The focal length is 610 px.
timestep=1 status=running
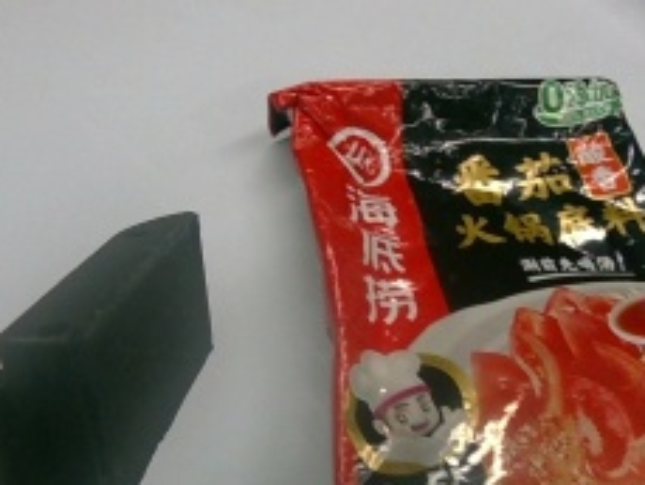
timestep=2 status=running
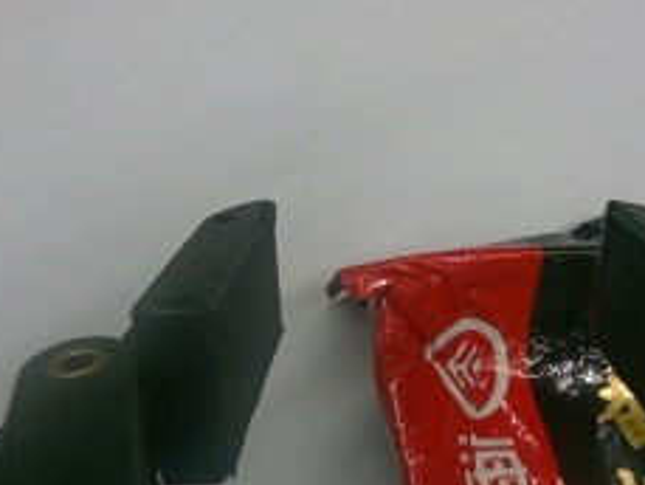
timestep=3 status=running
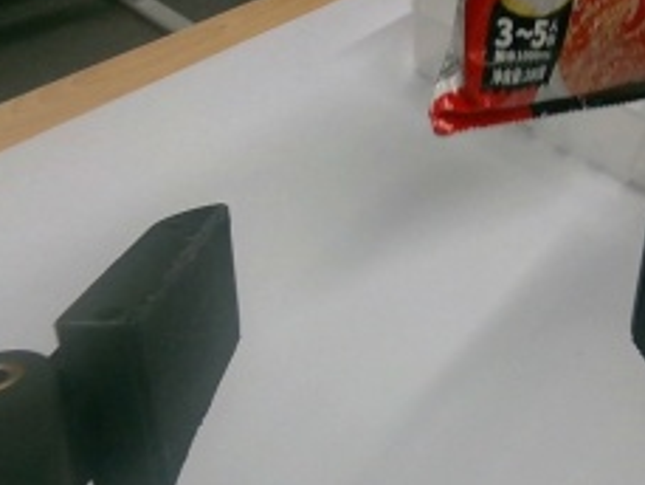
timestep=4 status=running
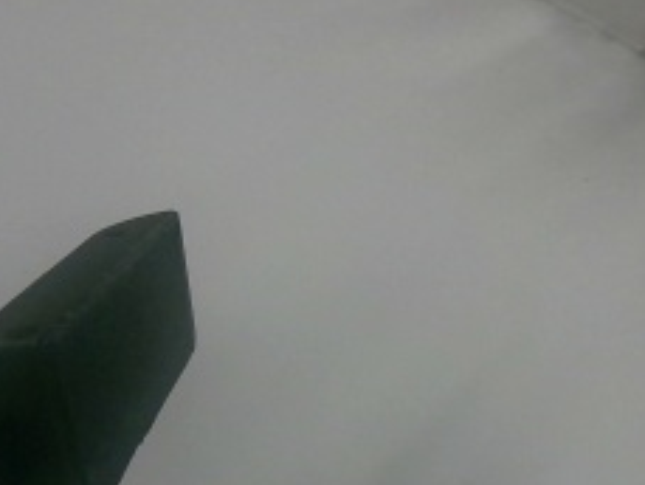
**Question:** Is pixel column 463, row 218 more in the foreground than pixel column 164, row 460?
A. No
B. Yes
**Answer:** A

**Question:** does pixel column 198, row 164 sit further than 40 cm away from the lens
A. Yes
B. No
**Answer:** B

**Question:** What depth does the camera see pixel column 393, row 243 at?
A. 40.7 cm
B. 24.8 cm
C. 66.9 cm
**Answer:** B

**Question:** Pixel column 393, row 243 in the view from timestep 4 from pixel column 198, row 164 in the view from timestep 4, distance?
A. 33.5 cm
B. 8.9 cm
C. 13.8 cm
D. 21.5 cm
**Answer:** B

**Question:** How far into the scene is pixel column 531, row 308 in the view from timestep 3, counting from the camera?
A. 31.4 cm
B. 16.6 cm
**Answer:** A

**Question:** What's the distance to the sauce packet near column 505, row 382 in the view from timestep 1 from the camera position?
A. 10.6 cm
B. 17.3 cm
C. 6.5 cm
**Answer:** B

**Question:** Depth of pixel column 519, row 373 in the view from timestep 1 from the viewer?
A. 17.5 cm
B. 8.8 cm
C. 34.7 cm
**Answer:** A

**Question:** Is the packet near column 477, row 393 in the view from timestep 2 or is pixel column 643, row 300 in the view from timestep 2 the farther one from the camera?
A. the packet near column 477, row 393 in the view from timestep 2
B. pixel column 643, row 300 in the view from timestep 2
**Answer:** A

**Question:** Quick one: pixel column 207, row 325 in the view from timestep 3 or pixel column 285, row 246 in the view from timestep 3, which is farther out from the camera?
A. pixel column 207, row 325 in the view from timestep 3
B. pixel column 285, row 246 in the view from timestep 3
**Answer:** B

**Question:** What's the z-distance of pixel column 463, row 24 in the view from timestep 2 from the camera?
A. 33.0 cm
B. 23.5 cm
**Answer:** B

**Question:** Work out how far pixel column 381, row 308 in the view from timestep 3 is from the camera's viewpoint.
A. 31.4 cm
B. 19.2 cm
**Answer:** A

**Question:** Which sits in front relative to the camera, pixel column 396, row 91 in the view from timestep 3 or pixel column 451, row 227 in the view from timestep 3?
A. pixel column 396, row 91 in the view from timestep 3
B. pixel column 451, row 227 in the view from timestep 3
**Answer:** B

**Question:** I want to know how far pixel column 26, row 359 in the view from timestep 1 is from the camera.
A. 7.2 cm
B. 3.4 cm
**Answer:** A

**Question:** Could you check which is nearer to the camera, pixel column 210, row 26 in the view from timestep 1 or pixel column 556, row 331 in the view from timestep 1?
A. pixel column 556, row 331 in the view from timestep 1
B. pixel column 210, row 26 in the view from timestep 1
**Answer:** A

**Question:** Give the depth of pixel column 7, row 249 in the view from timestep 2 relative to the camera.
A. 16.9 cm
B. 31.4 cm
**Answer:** A

